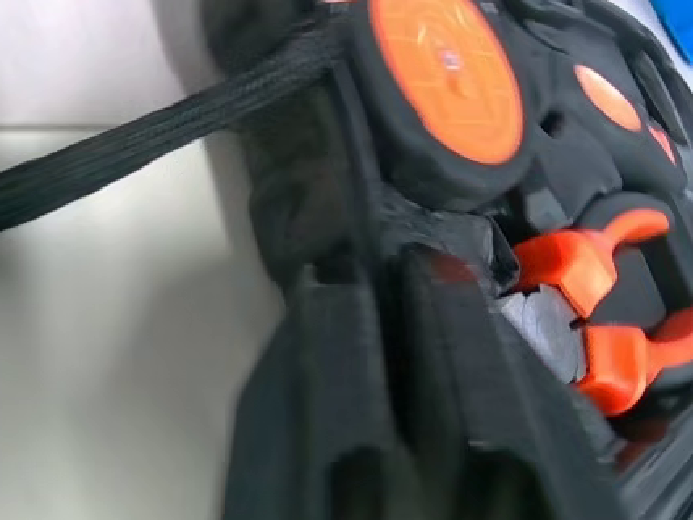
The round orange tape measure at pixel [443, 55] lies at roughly 12.7 centimetres from the camera.
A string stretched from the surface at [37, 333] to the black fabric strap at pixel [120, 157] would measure 2.8 centimetres.
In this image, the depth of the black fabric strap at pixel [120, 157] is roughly 9.5 centimetres.
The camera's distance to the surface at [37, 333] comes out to 9.0 centimetres.
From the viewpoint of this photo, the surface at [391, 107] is 10.8 centimetres away.
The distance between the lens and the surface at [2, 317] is 8.7 centimetres.
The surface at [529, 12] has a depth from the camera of 17.3 centimetres.
